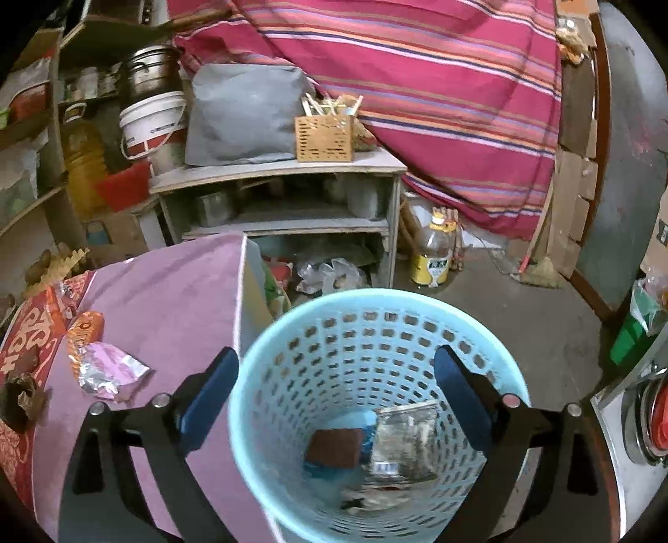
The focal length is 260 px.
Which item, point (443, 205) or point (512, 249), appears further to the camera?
point (512, 249)

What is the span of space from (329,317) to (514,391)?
0.668 ft

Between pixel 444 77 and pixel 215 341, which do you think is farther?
pixel 444 77

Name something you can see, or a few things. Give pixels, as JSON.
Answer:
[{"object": "bin", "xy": [376, 418]}]

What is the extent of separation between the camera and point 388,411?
32.8cm

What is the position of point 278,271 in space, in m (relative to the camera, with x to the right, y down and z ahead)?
(-0.208, -0.009, 0.937)

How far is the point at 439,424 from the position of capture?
271mm

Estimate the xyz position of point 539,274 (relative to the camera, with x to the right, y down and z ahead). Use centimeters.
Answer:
(108.1, 0.3, 104.2)

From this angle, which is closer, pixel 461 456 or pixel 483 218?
pixel 461 456

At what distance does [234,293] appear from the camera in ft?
1.021

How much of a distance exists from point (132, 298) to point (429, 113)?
42.40 inches

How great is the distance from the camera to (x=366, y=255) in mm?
1009

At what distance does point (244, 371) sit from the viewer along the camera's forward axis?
0.621ft

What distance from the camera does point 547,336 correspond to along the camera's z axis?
790mm

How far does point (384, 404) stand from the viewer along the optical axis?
0.362 meters

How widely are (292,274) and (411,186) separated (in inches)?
25.17

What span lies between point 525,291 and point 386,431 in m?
1.138

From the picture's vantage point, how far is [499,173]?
948 mm
